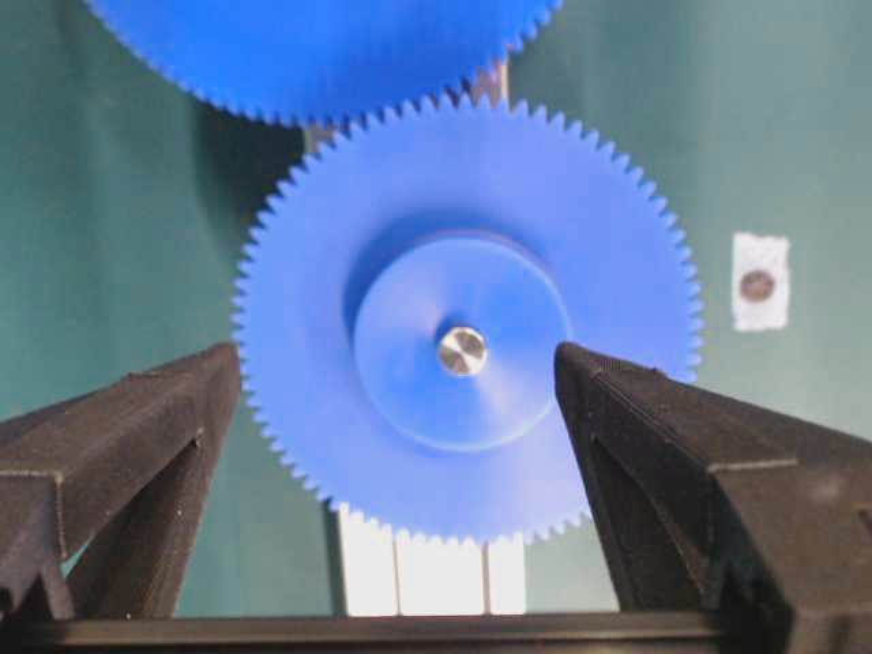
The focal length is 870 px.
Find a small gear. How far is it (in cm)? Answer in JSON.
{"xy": [453, 241], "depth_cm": 21.4}
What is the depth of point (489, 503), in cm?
24.1
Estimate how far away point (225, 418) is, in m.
0.16
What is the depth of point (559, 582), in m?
0.32
